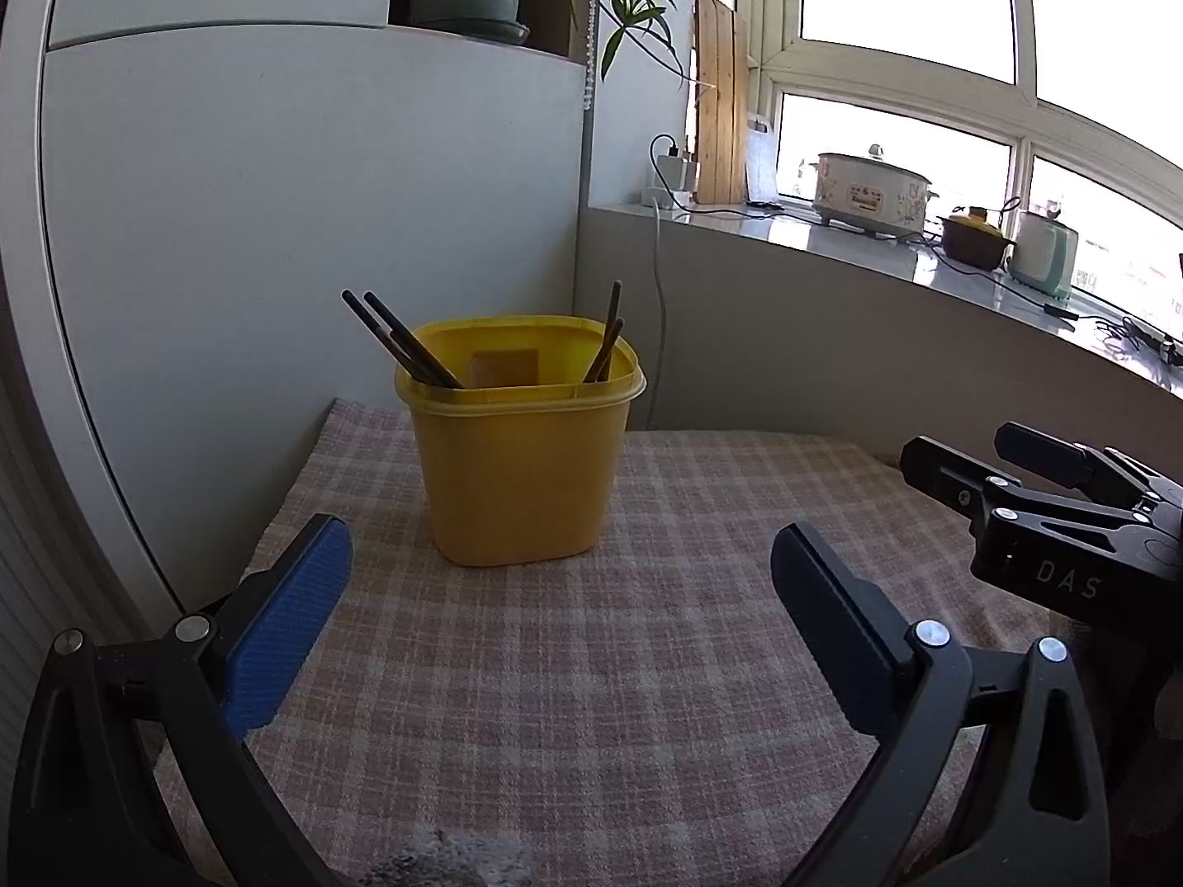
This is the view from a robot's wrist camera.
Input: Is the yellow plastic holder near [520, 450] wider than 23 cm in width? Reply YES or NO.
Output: NO
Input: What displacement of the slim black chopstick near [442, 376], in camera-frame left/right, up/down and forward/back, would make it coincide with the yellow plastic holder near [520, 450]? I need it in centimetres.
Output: right 3.8, down 4.1, forward 2.5
